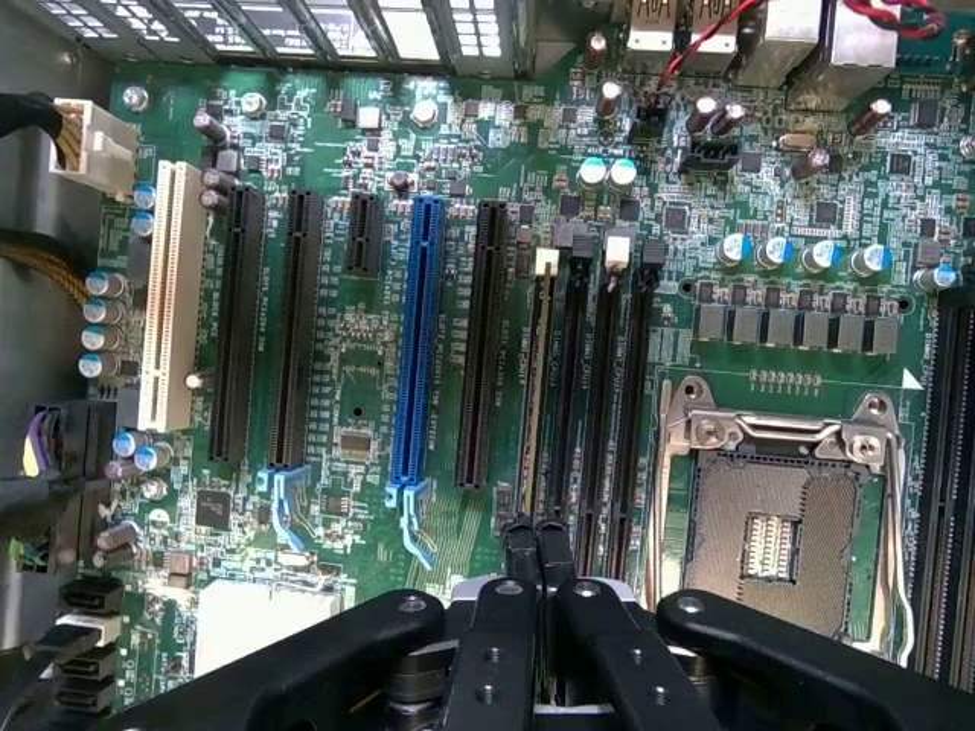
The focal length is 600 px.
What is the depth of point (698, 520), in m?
0.187
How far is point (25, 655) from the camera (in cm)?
20.1
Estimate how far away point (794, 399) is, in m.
0.186
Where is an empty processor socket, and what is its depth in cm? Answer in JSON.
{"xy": [779, 518], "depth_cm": 18.6}
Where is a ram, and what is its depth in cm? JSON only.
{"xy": [535, 387], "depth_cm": 18.9}
